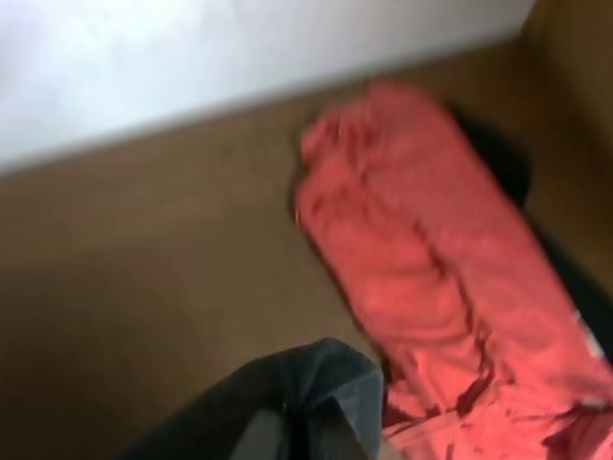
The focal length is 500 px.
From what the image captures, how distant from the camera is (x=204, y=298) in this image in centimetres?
56.6

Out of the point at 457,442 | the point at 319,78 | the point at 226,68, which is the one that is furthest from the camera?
the point at 319,78

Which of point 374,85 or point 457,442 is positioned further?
point 374,85

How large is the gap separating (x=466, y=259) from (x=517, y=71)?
32.1 centimetres

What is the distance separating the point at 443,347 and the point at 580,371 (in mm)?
146

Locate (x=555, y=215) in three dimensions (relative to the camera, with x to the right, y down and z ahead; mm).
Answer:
(303, -18, 610)

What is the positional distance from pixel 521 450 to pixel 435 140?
35.4cm

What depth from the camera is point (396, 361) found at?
512 mm

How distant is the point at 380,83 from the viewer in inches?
27.26

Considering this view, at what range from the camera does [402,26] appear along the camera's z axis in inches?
25.67

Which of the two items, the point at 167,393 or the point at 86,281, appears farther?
the point at 86,281

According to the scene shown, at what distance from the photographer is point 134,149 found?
0.65 metres

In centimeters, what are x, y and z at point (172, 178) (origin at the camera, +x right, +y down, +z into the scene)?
(-17.1, -6.5, 63.1)

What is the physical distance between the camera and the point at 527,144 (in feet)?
2.14

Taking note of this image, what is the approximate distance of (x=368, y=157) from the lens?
61.2 centimetres

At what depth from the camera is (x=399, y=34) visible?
665mm

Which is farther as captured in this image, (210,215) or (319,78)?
(319,78)

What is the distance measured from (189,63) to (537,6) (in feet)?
1.60

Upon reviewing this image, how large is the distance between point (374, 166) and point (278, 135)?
0.14 metres

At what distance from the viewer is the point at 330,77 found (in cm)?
69.2

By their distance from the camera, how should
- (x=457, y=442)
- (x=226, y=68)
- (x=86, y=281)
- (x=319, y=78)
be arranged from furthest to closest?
(x=319, y=78)
(x=226, y=68)
(x=86, y=281)
(x=457, y=442)

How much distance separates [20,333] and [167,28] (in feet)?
1.23

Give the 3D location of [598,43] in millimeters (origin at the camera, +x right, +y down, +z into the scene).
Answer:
(371, -237, 639)
